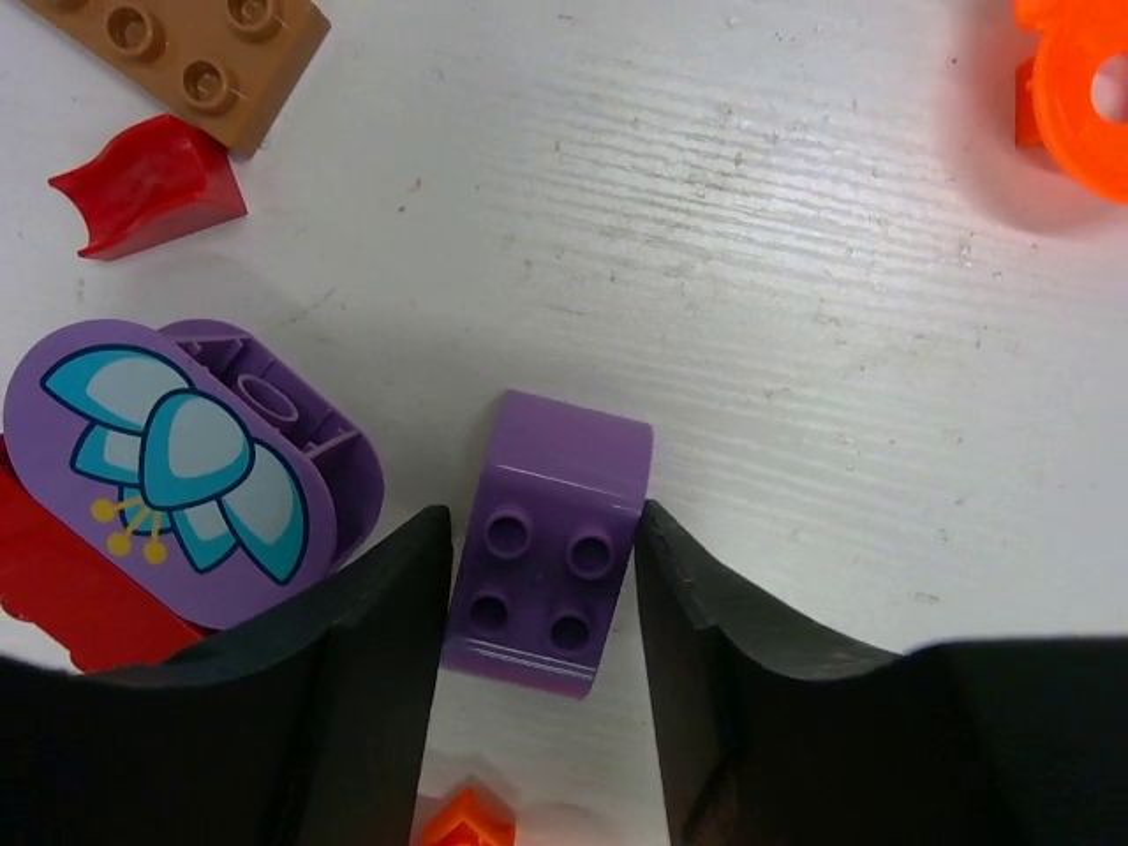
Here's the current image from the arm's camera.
Would pulling the flower at pixel (168, 467) toward the small purple brick at pixel (547, 538) mean dragging it to the right in the image?
yes

If the arm slides the small purple brick at pixel (547, 538) to the right in the image, does that move it toward or away from the flower at pixel (168, 467)?
away from

